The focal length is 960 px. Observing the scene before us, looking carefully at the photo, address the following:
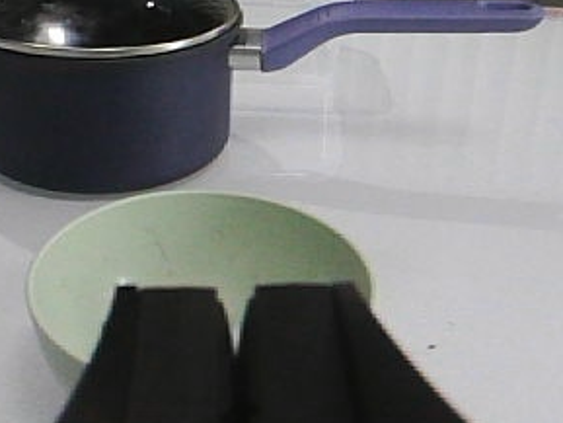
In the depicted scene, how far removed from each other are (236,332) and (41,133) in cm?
17.8

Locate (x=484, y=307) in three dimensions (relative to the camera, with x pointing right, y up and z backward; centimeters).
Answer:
(9.6, -4.5, -47.6)

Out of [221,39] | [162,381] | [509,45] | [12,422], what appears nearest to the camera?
[162,381]

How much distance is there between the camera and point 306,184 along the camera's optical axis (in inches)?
22.63

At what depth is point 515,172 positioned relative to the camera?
60.6 centimetres

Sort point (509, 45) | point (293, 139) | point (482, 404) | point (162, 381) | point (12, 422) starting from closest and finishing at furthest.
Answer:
point (162, 381)
point (12, 422)
point (482, 404)
point (293, 139)
point (509, 45)

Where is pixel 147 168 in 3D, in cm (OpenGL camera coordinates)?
(-7.7, 2.4, -54.5)

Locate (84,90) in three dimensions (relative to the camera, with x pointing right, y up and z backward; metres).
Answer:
(-0.105, 0.064, -0.502)

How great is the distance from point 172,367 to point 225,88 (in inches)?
18.99

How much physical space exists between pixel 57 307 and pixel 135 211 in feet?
0.214

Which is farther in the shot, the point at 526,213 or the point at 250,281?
the point at 526,213

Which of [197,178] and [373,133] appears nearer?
[197,178]

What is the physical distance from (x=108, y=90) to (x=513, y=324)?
0.234 meters

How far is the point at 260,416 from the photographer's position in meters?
0.095

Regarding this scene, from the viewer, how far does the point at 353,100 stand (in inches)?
27.32

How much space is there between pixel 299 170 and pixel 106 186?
0.121 metres

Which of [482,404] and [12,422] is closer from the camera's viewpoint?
[12,422]

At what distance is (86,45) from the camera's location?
0.541m

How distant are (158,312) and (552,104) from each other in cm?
64.3

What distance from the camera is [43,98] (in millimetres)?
507

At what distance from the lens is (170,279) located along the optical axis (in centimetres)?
42.9

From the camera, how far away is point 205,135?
56.7cm

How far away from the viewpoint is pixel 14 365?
1.356 ft
